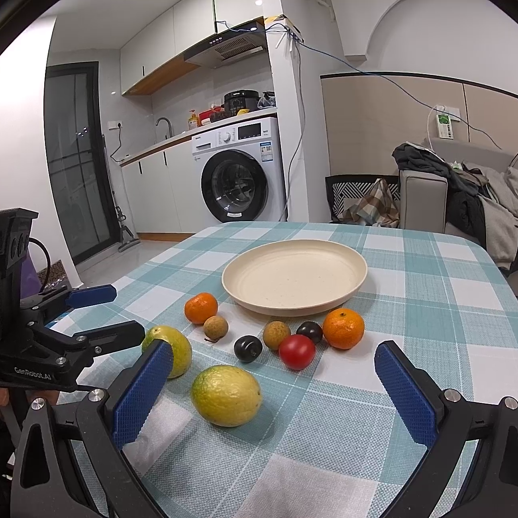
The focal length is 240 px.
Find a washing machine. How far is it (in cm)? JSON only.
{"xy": [237, 159], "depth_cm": 130.9}
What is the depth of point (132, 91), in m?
1.721
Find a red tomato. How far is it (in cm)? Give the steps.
Position in the image: (297, 351)
Edges: (284, 338), (309, 363)
Size in pixels = sqrt((309 - 284)^2 + (363 - 338)^2) = 35 px
Real size: about 3.0 cm
Depth = focal length * real size / size in pixels = 240 * 3.0 / 35 = 20.6 cm
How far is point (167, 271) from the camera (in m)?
0.446
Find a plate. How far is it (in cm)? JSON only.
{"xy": [297, 277], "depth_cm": 35.3}
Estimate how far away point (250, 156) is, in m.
1.277
